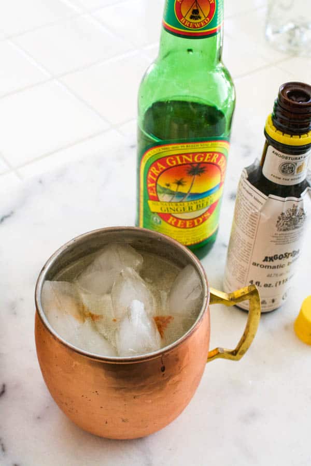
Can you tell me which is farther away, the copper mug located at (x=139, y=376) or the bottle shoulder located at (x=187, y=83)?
the bottle shoulder
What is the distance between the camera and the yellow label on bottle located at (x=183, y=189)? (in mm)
543 mm
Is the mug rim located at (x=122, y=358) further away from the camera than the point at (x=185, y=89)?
no
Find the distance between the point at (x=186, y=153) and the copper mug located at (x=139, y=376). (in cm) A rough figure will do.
16 cm
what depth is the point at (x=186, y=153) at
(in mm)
527 mm
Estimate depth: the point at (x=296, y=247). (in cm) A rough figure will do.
52 cm
